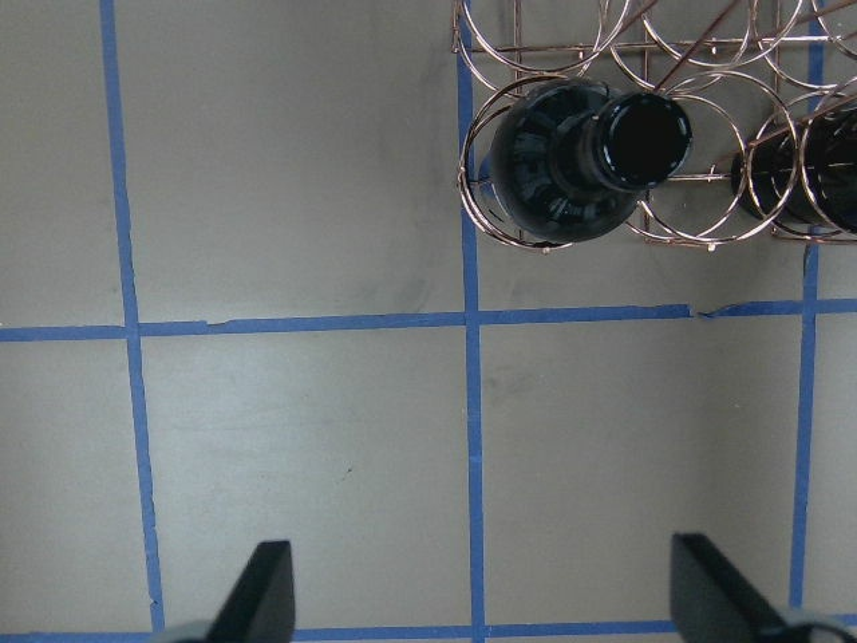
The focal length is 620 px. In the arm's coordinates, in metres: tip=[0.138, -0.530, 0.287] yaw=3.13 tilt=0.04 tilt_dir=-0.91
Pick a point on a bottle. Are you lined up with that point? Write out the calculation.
Bottle: at (560, 190)
Where the gripper would land: (460, 378)
Offset right in the image ≈ 0.039 m
Offset up in the image ≈ 0.105 m
Image right, in the arm's axes = (cos(yaw), sin(yaw)) = (cos(3.13), sin(3.13)) = (-1.000, 0.012)
Image up, in the arm's axes = (-sin(yaw), cos(yaw)) = (-0.012, -1.000)
Move = offset right × image right + offset up × image up = 0.039 × (-1.000, 0.012) + 0.105 × (-0.012, -1.000) = (-0.040, -0.105) m
Goal = tip + move = (0.138, -0.530) + (-0.040, -0.105) = (0.098, -0.635) m
Length of the move = √((-0.040)² + (-0.105)²) = 0.112 m
Lined up (within 0.02 m)? 0.112 ≥ 0.02, so no
